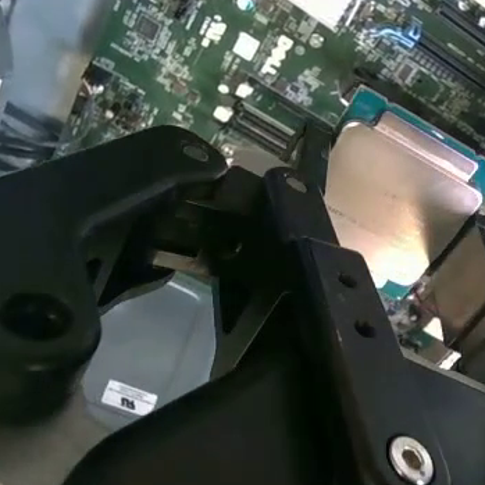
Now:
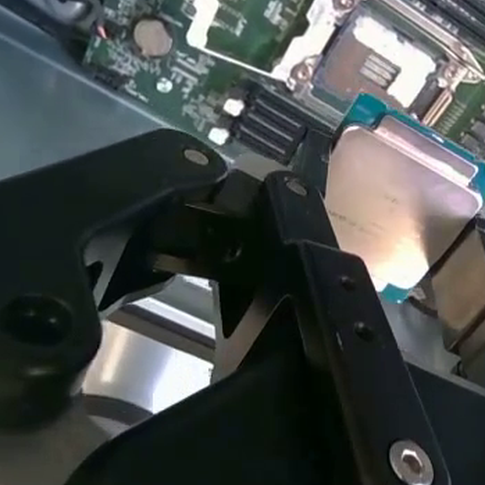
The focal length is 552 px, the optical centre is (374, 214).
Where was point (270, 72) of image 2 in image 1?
hidden
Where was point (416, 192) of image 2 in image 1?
moved
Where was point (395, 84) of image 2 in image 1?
hidden
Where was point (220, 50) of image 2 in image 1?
hidden
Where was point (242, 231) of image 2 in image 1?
on the gripper
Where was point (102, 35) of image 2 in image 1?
hidden
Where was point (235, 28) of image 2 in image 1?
hidden
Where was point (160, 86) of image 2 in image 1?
hidden
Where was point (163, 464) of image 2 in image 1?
on the gripper
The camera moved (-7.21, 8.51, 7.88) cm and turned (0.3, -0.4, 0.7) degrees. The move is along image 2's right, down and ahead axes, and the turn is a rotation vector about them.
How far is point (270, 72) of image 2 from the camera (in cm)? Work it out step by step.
Same point in image 1: hidden, so can't triangulate
Estimated depth ≈ 30.6 cm
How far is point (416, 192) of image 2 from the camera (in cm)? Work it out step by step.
Same point in image 1: it moved, so can't triangulate
Estimated depth ≈ 13.9 cm
